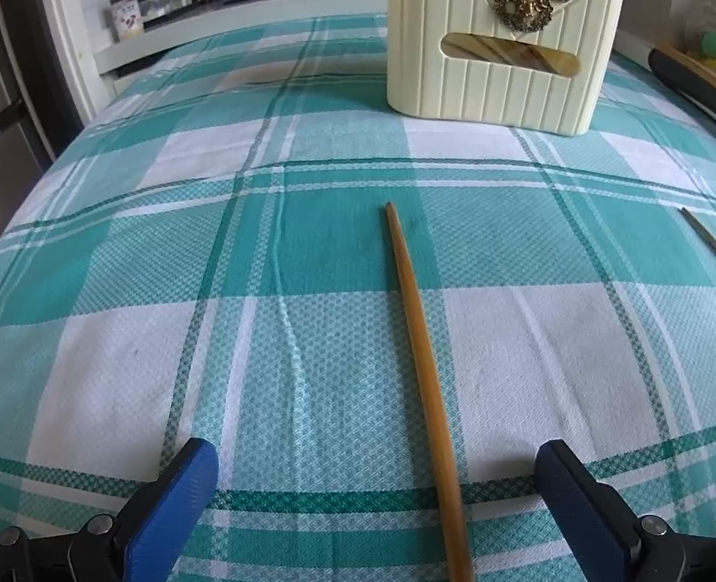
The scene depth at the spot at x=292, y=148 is 225 mm.
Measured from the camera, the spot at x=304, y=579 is 82 mm away.
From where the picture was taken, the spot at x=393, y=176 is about 199 mm away.
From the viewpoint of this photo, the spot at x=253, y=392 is 122 mm away.
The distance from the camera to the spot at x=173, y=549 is 69 mm.
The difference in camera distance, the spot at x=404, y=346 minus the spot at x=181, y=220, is -54 mm.
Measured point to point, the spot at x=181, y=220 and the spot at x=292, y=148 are 83 mm apart.
